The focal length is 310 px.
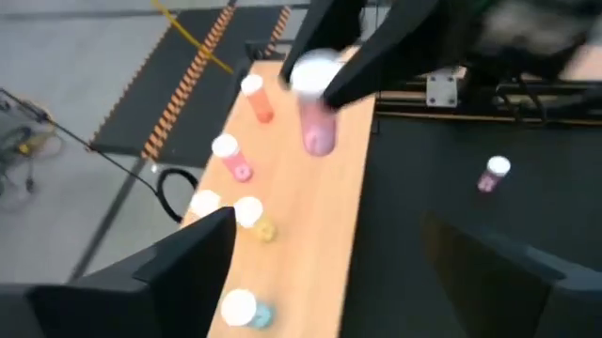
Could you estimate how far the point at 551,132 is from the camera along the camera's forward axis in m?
0.48

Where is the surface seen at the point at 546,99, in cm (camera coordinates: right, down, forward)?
(39.9, -11.9, 49.6)

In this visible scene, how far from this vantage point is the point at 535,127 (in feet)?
1.62

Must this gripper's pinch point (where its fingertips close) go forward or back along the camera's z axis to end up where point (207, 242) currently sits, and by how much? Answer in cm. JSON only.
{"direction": "back", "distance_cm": 2.7}

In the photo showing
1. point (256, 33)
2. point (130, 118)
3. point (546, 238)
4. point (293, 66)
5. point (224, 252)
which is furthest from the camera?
point (256, 33)

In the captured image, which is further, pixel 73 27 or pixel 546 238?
pixel 73 27

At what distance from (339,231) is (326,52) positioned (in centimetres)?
19.3

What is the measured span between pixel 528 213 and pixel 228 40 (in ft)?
7.32

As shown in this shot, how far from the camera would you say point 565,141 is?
47.2 centimetres

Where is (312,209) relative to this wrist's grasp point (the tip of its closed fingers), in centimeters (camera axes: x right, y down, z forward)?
(0.0, 2.2, 22.2)

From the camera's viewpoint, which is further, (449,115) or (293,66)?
(449,115)

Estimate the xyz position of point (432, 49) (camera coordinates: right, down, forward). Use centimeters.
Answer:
(6.5, -6.2, 15.3)

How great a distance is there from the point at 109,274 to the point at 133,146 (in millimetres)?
2023

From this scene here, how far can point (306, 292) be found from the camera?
0.29m

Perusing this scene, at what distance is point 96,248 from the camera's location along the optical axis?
150.5 centimetres

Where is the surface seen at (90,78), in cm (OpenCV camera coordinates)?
(-160.9, -71.0, 227.9)

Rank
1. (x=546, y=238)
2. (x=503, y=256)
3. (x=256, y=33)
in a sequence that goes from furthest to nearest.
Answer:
(x=256, y=33) > (x=546, y=238) > (x=503, y=256)

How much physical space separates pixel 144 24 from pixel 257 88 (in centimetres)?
279.3

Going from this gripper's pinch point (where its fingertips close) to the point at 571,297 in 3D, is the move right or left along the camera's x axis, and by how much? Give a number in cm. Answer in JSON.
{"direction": "right", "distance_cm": 3.8}

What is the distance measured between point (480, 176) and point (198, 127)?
5.365 feet

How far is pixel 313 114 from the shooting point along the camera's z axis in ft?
0.55

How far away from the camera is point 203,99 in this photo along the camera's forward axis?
6.327 ft

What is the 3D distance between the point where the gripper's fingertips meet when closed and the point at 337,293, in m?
0.20

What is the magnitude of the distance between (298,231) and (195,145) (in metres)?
1.55

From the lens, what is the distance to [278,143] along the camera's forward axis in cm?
38.7

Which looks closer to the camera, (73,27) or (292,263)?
(292,263)

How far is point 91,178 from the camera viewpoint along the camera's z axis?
1750 mm
